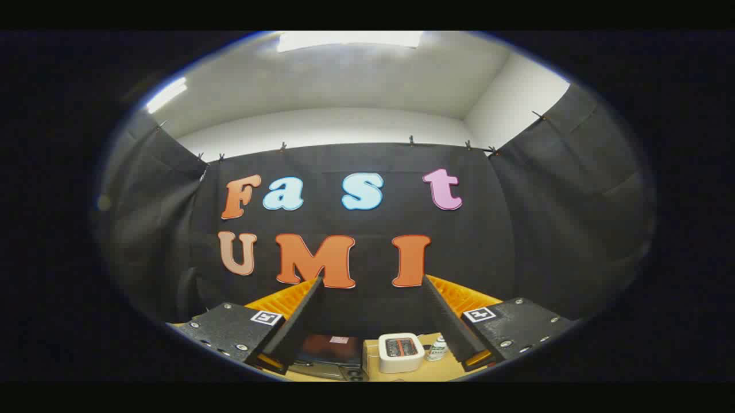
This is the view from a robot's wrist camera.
If you measured straight from the spot at pixel x=447, y=209 to the spot at pixel x=451, y=175 with a ruler, what would you get, in cm? Leave out the unit.
23.6
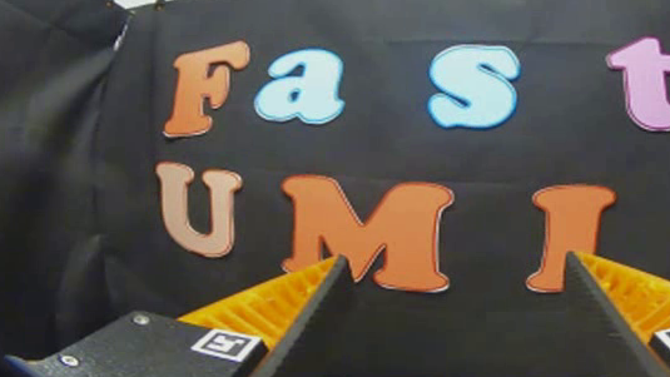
If you measured straight from the spot at pixel x=381, y=347 to the spot at pixel x=355, y=0 with a ruler, what would you get, in cm? Leave out the unit.
93.9
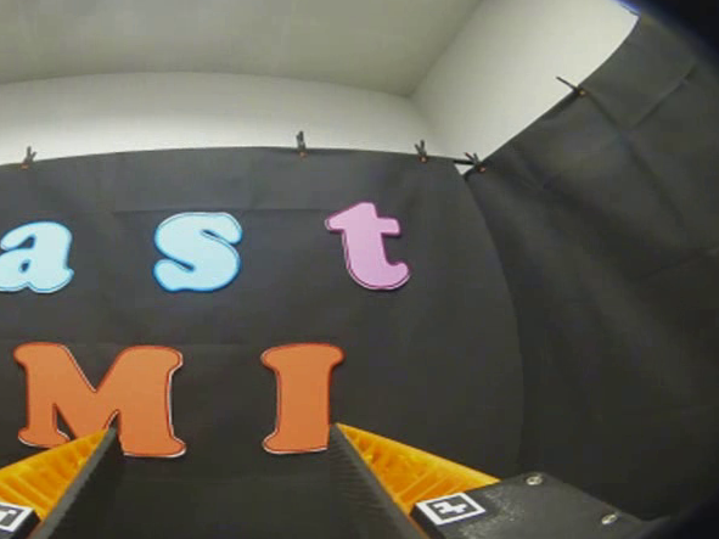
If you measured straight from the spot at pixel x=35, y=57 to the spot at pixel x=55, y=74 with a ruler, what would you get, in cm? Leave out the unit.
18.6
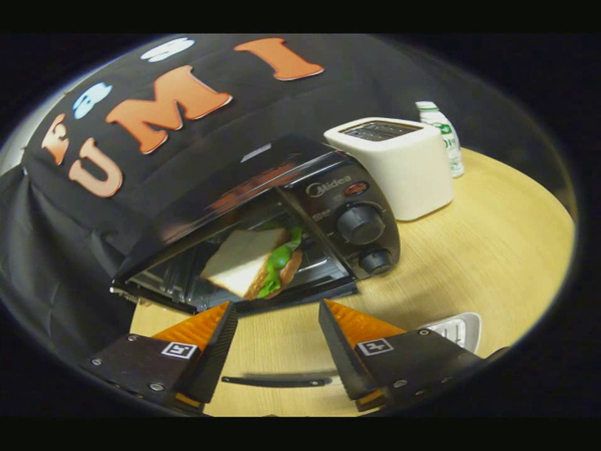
If you measured straight from the larger knob @ x=361, y=223 to the oven door @ x=240, y=305 with a ruler, what would you get, in cm? Leave out the unit.
23.8
